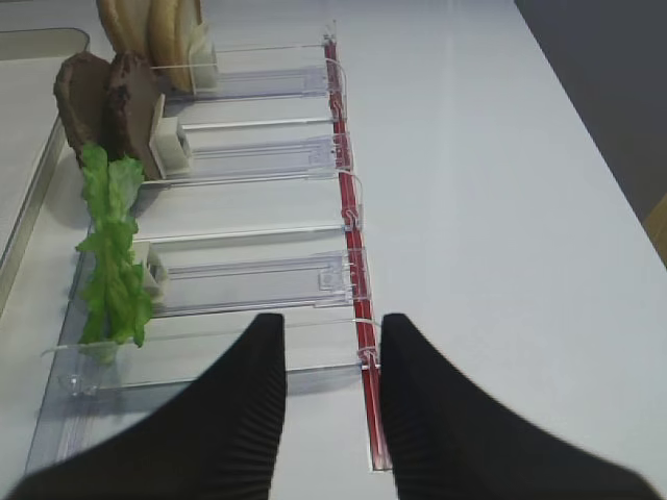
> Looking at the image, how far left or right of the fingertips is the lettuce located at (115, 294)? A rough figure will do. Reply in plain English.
To line the gripper up with the lettuce, it needs to move 105 millimeters to the left.
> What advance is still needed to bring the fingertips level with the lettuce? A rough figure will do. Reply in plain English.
Ignoring sideways offset, the lettuce is ahead of the fingertips along the gripper's pointing direction by 113 millimeters.
